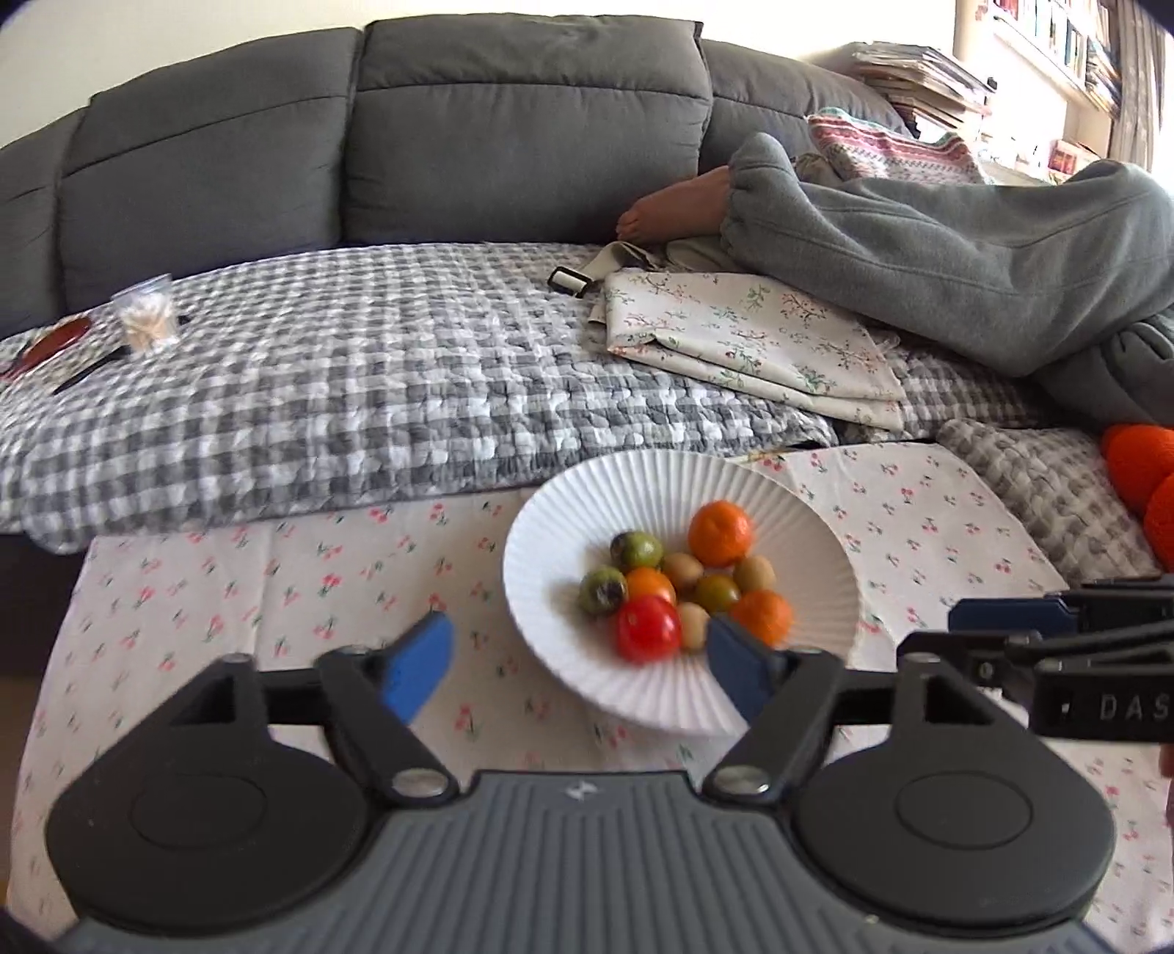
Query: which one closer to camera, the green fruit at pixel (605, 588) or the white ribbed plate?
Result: green fruit
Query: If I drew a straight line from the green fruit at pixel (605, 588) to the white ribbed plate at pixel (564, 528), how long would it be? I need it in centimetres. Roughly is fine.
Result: 6
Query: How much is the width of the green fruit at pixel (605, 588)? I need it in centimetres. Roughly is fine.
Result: 3
